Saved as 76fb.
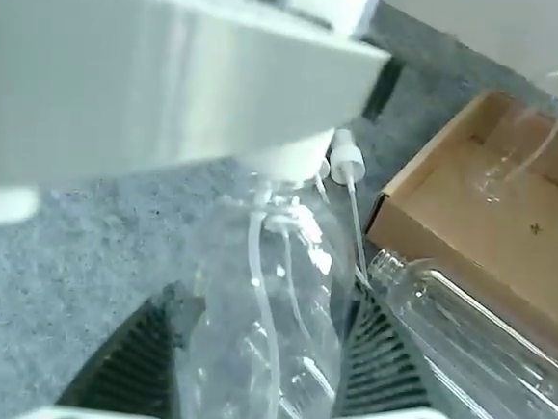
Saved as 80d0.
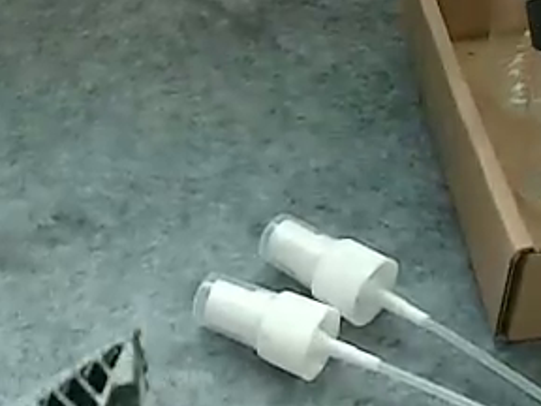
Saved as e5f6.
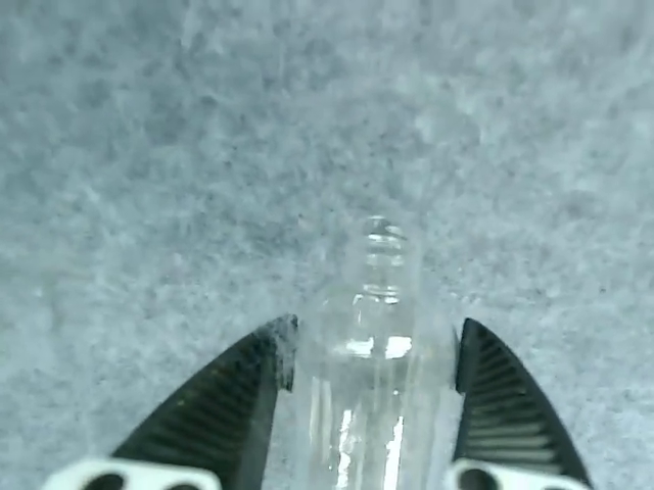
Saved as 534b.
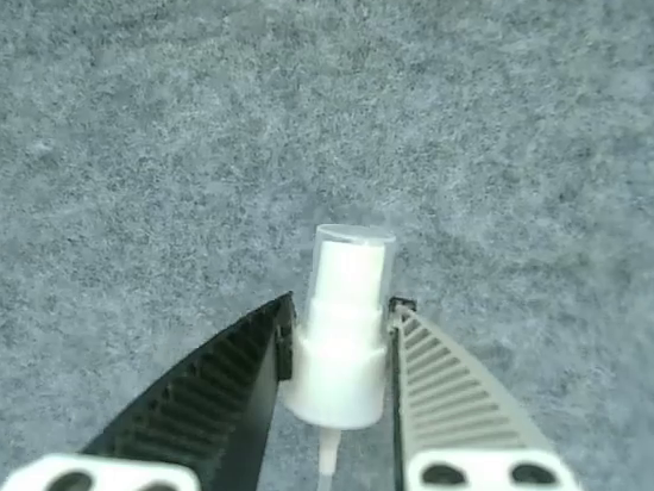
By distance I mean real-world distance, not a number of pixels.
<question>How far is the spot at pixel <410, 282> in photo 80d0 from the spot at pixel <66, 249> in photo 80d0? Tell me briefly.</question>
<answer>approx 11.9 centimeters</answer>
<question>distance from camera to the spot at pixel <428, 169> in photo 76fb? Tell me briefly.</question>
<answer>29.8 centimeters, roughly.</answer>
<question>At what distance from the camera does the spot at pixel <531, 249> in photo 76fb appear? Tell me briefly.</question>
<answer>It's about 28.5 centimeters away.</answer>
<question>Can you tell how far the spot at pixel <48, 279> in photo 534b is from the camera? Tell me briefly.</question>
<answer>I'd estimate 18.4 centimeters.</answer>
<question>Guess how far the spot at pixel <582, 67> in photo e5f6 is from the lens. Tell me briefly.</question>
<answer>Maybe 10.6 centimeters.</answer>
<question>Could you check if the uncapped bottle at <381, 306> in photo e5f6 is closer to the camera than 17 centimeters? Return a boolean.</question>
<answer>true</answer>
